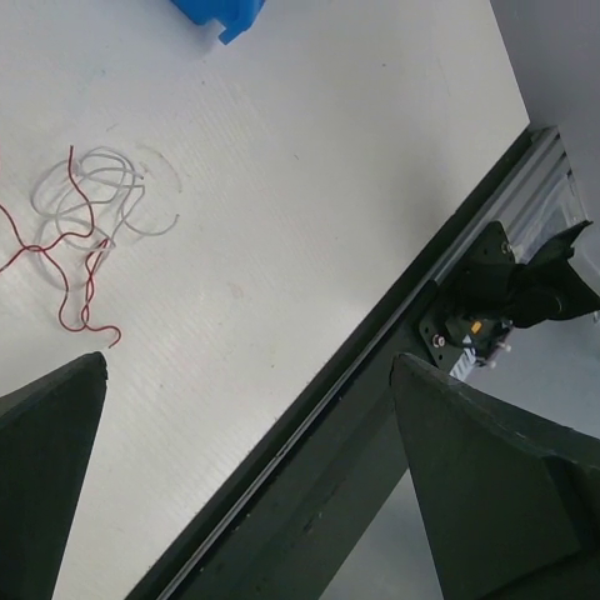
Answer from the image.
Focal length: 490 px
Right now, the blue divided bin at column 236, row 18 is 282 mm from the gripper tips.
